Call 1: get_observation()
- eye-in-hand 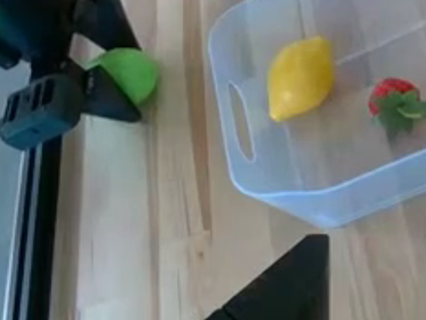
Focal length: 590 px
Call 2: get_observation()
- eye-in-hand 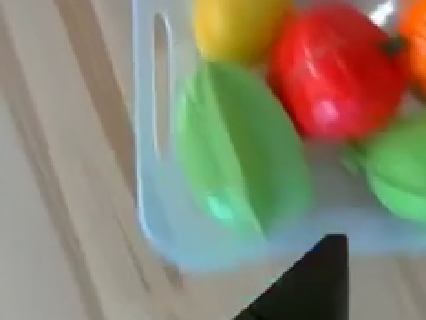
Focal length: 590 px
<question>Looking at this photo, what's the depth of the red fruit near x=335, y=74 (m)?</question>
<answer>0.230 m.</answer>
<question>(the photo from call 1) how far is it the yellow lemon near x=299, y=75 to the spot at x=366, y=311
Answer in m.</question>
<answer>0.161 m.</answer>
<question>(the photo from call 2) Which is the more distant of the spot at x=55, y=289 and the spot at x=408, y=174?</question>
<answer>The spot at x=55, y=289.</answer>
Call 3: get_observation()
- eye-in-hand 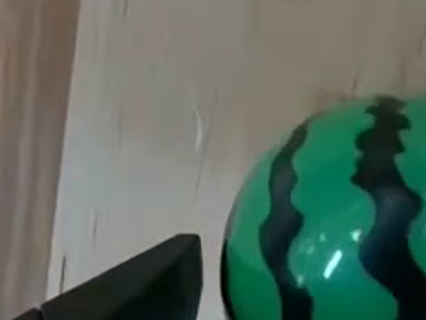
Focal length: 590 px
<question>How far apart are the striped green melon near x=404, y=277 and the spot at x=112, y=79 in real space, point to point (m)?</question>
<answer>0.073 m.</answer>
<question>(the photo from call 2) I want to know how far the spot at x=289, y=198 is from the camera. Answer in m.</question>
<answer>0.237 m.</answer>
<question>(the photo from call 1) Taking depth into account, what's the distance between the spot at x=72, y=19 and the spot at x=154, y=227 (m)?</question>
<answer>0.152 m.</answer>
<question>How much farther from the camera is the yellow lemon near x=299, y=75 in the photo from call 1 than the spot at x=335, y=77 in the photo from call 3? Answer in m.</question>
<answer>0.279 m.</answer>
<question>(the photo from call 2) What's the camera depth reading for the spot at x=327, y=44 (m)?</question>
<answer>0.232 m.</answer>
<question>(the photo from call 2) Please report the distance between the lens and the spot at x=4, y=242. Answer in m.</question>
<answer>0.313 m.</answer>
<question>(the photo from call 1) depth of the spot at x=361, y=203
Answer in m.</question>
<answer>0.338 m.</answer>
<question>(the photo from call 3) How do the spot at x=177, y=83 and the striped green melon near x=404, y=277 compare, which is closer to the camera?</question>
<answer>The striped green melon near x=404, y=277.</answer>
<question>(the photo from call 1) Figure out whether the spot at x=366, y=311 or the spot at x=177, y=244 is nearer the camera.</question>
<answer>The spot at x=366, y=311.</answer>
